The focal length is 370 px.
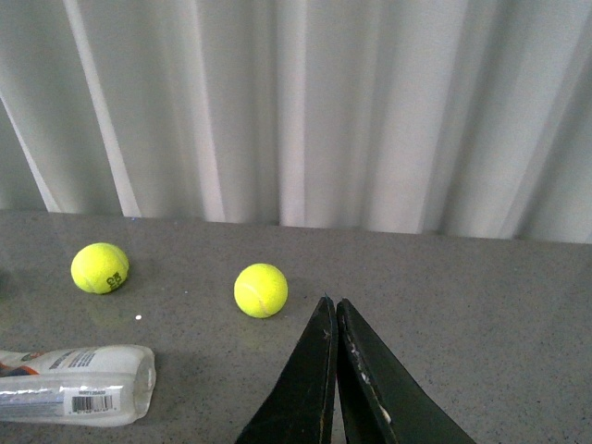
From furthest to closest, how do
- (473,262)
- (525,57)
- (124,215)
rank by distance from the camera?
(124,215)
(473,262)
(525,57)

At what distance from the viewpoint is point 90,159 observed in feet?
2.153

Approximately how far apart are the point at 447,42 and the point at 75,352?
56.0 cm

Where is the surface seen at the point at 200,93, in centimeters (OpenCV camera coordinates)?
(-14.2, -19.6, 54.2)

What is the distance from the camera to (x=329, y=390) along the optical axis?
69 mm

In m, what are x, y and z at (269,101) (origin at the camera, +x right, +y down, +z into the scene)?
(-0.042, -0.196, 0.577)

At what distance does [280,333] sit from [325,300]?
376 millimetres

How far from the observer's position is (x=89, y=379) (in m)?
0.319

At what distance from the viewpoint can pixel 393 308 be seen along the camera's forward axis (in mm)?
499

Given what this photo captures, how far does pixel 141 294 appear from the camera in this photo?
20.23 inches

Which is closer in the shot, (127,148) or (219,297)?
(219,297)

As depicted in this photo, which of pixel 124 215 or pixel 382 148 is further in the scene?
pixel 124 215

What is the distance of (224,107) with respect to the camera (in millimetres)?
560

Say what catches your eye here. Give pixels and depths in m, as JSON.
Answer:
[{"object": "can", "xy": [78, 384], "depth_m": 0.316}]

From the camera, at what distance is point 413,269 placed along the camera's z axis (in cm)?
57.3

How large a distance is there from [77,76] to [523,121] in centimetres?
67.4

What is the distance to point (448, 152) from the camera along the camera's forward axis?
1.959 feet
